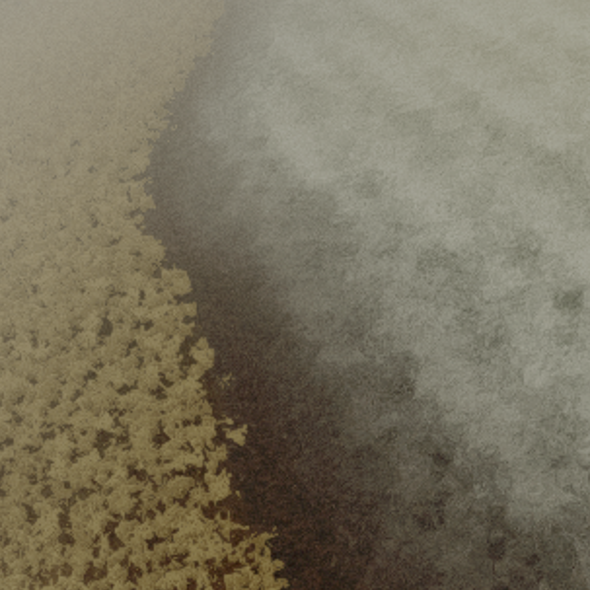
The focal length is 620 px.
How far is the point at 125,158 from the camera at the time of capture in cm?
2145

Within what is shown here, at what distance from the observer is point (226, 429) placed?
13.0m

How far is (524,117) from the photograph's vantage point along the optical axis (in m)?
20.0

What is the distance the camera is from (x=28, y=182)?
21.8 meters

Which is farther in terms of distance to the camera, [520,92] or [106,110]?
[106,110]

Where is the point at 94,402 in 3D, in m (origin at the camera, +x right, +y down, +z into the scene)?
(-4.69, 2.47, 14.49)

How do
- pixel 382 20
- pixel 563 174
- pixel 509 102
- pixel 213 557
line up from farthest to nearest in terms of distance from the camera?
1. pixel 382 20
2. pixel 509 102
3. pixel 563 174
4. pixel 213 557

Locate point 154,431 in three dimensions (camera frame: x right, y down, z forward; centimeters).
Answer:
(-311, 299, 1378)

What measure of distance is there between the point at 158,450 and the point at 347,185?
32.1 ft

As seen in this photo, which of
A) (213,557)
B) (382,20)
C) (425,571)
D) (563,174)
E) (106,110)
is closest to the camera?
(425,571)

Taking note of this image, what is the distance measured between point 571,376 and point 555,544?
144 inches

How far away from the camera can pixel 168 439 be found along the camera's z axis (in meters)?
13.7

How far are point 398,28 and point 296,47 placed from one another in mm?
4268

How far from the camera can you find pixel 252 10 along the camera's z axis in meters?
29.1

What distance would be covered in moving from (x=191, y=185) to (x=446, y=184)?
26.5ft

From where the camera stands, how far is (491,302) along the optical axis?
15.0 metres

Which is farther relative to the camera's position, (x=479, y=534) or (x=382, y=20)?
(x=382, y=20)

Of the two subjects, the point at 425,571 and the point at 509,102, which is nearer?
the point at 425,571

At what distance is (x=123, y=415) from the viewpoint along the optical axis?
14365 millimetres

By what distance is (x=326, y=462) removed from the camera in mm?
12759

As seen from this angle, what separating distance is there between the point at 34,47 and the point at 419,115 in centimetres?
2031

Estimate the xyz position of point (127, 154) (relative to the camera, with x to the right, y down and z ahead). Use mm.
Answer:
(-5978, -5023, 21868)

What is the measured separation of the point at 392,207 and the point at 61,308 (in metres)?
9.58
